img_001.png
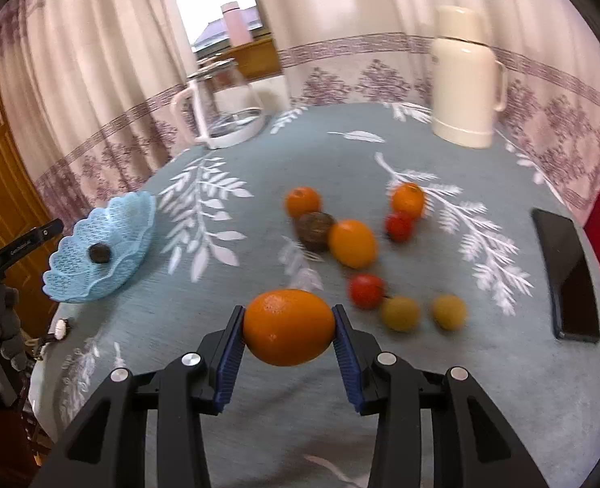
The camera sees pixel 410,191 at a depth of 22.6 cm.
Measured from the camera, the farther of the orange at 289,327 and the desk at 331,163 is the desk.
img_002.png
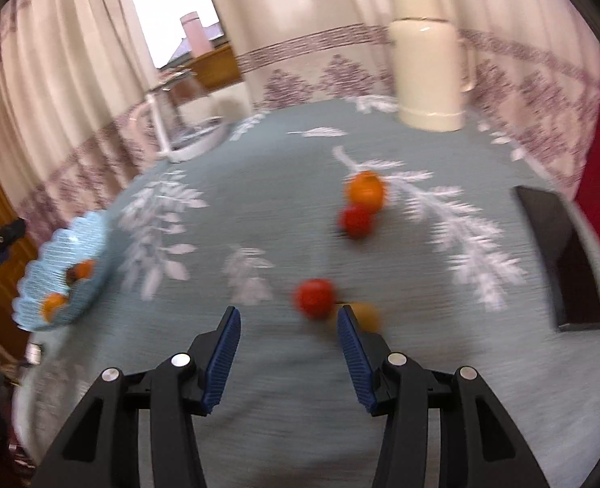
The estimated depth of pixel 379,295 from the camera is 16.2 cm.
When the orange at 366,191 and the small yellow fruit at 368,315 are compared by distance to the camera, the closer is the small yellow fruit.
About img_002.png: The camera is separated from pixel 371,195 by 20.6 cm.
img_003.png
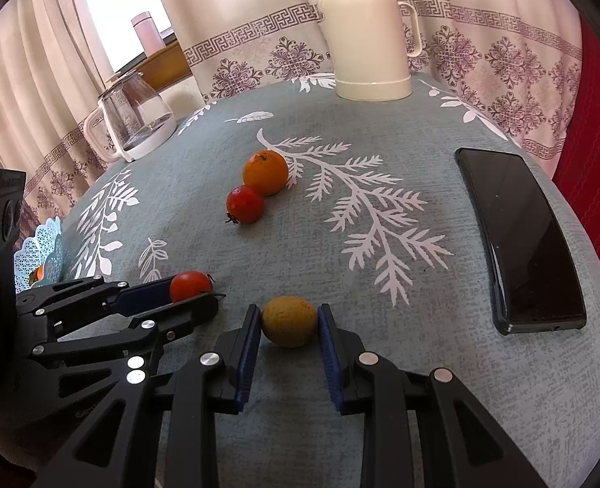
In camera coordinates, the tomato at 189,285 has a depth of 14.0 cm.
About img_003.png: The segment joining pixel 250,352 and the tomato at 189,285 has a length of 7.4 cm.
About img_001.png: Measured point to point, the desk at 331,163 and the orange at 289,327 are 29.7 cm apart.
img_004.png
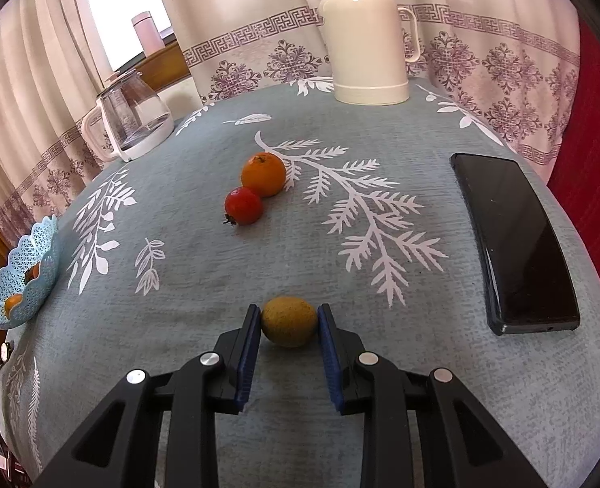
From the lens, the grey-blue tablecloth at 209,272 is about 16.8 cm away.
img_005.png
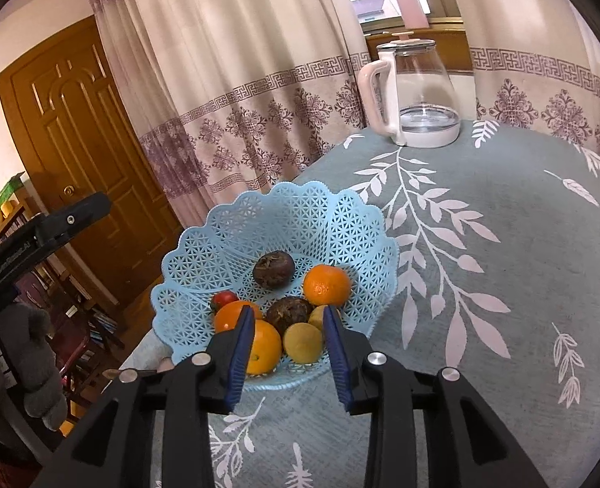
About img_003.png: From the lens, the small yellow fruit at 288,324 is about 10.9 cm away.
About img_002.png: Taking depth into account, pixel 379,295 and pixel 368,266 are 2.7 cm apart.
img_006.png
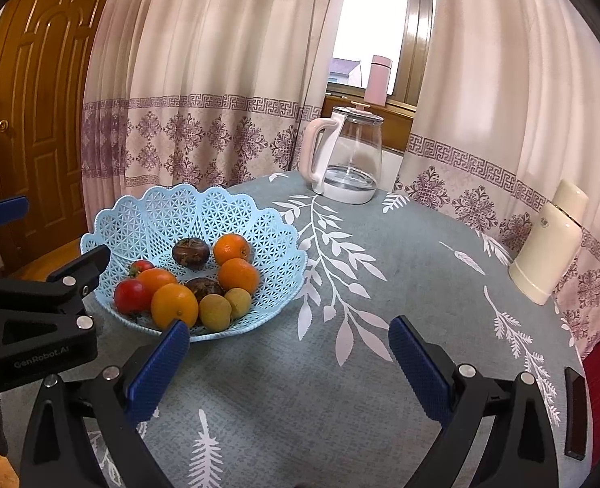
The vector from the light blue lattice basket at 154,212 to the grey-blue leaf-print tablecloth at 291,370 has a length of 23.1 cm.
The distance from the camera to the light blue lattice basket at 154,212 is 25.9 cm.
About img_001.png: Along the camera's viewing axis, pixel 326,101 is 58.4 cm out.
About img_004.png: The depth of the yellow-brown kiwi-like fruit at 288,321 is 10.9 cm.
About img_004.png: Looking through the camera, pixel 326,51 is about 43.9 cm away.
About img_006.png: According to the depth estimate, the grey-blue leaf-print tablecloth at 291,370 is 18.1 cm from the camera.
